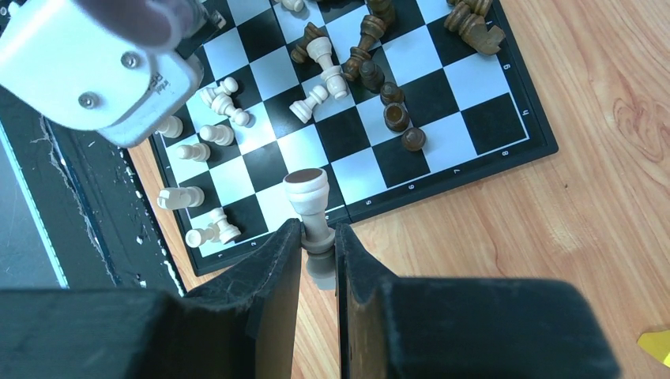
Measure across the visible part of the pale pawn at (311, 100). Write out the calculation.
Physical span ≈ 2.7 cm
Opposite edges: (297, 116), (324, 88)
Span in pixels = √((324 - 297)² + (116 - 88)²) = 39 px
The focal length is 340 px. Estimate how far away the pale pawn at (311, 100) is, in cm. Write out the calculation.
Depth = focal length · physical span / span in pixels = 340 · 2.7 / 39 = 23.5 cm
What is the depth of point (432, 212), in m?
0.247
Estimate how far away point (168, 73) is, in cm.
11.2
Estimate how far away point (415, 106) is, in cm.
23.1
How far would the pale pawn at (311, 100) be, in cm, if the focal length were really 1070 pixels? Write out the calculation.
Depth = focal length · physical span / span in pixels = 1070 · 2.7 / 39 = 74.1 cm
